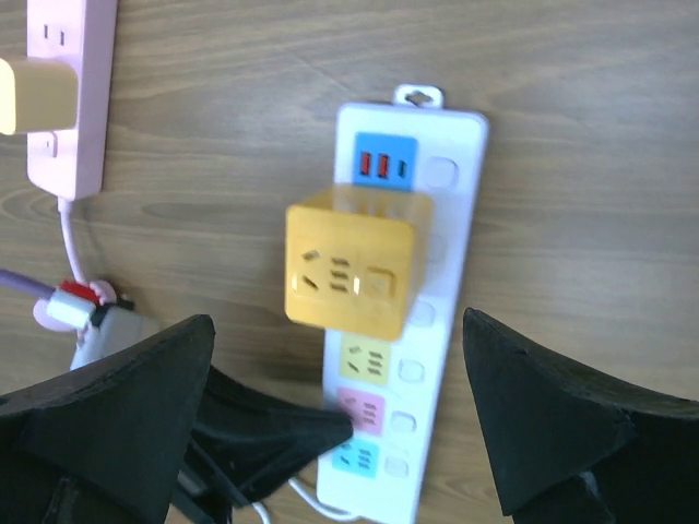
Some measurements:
If a pointer moved straight across the picture from right to left, would it pass the strip located at x=457, y=235 before the plug located at x=352, y=260? Answer: yes
If the plug located at x=352, y=260 slides left in the image, does the sideways gap between it and the strip located at x=457, y=235 get smaller? Answer: no
